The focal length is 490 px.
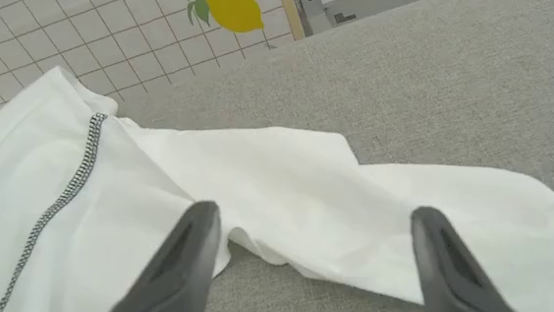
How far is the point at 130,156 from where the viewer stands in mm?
271

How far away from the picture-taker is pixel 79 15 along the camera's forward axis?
822mm

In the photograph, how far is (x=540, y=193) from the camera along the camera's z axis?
19.7 cm

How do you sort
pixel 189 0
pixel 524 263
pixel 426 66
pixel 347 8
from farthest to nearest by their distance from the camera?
pixel 347 8 > pixel 189 0 > pixel 426 66 > pixel 524 263

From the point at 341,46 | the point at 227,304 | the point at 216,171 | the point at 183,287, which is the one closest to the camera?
the point at 183,287

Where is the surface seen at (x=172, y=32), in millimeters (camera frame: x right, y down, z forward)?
(-181, -213, 856)

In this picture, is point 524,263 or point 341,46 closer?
point 524,263

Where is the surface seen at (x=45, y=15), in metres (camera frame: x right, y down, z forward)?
(-0.381, -0.231, 0.817)

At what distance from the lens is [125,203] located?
0.830ft

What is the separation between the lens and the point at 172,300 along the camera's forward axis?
85 mm

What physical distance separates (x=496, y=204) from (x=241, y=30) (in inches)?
28.49

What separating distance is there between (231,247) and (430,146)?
0.11 metres

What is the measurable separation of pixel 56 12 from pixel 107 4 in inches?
3.36

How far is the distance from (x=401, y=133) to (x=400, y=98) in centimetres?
3.2

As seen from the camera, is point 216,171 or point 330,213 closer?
point 330,213

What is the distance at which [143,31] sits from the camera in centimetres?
85.2

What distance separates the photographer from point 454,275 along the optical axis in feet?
0.28

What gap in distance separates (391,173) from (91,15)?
74.3cm

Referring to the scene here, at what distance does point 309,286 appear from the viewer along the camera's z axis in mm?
194

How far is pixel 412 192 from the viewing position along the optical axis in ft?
0.69

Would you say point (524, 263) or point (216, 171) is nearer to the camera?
point (524, 263)

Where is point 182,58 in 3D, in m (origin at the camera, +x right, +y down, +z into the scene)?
(-0.170, -0.175, 0.888)

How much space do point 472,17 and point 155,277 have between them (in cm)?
30.5
